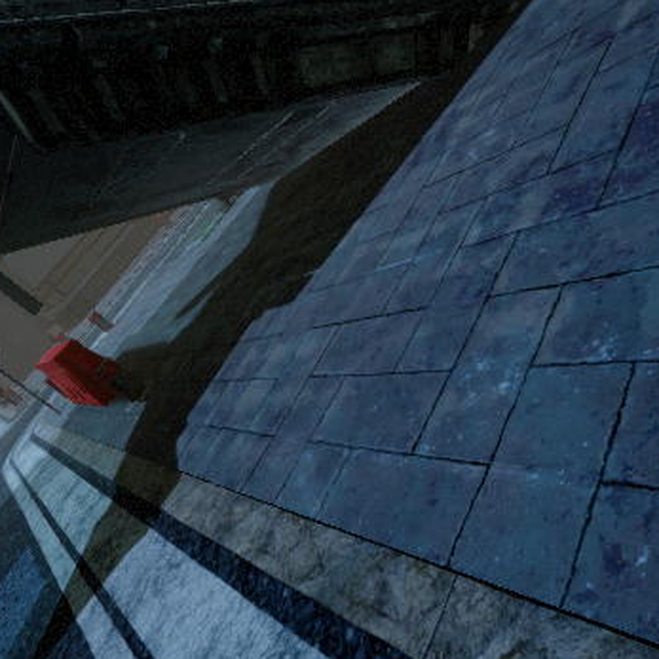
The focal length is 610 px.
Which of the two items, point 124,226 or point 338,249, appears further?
point 124,226

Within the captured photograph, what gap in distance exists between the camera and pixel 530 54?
454 cm

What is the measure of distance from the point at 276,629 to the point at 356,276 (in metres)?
2.32

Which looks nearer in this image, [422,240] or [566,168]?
[566,168]

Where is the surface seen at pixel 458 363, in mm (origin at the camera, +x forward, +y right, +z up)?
(2717, 545, -129)

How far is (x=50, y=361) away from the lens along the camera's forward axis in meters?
8.06

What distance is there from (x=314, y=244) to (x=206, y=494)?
257 cm

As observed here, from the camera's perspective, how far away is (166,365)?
22.5ft

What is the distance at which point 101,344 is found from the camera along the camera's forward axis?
12674mm

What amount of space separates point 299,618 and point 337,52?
412cm

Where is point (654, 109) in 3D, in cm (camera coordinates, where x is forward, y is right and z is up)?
(283, 149, 103)

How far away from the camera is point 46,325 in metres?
24.6

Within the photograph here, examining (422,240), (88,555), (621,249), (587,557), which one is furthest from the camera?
(88,555)

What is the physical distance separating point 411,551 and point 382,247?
2420 mm

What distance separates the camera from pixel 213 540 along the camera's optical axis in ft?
11.2

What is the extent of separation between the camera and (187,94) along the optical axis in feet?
14.1

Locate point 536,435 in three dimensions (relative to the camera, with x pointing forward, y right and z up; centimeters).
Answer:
(213, 67, -33)

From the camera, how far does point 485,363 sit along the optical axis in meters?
2.58

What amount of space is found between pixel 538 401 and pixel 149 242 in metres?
22.5

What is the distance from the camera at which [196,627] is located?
3.04m

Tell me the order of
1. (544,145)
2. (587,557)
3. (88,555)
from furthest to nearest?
(88,555), (544,145), (587,557)

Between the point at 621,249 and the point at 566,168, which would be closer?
the point at 621,249

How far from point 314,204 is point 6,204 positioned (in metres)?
3.11
